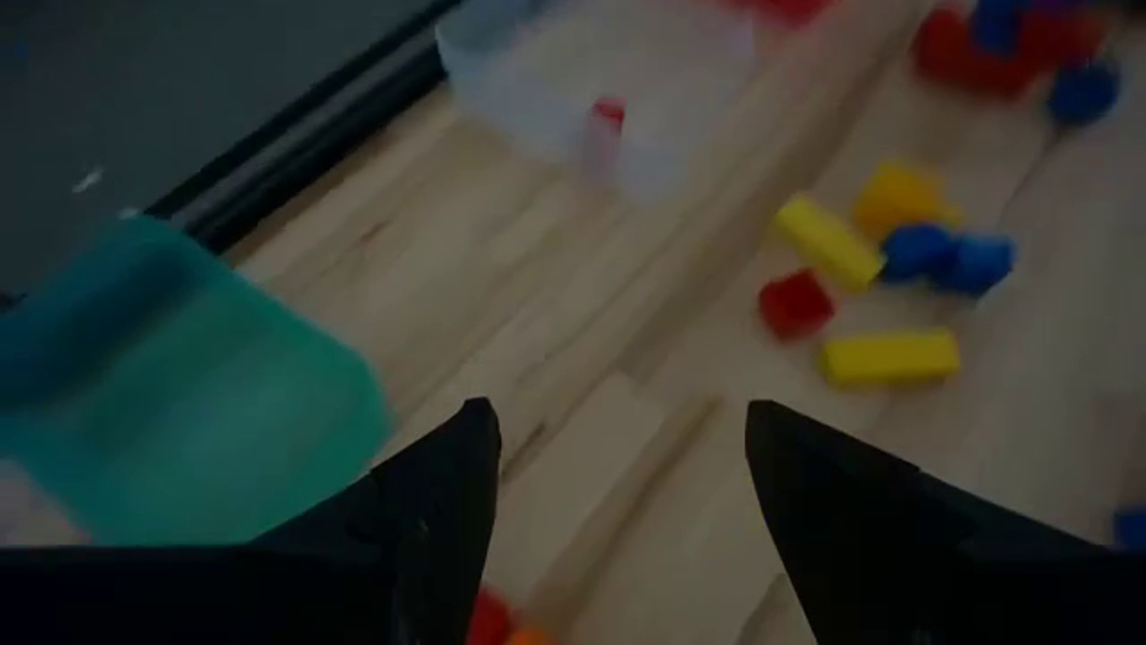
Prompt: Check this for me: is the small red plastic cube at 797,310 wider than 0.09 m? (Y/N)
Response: N

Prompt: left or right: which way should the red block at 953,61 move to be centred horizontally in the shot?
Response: left

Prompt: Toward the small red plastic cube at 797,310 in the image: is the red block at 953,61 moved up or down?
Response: down

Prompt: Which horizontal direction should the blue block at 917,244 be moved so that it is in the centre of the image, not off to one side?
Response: left

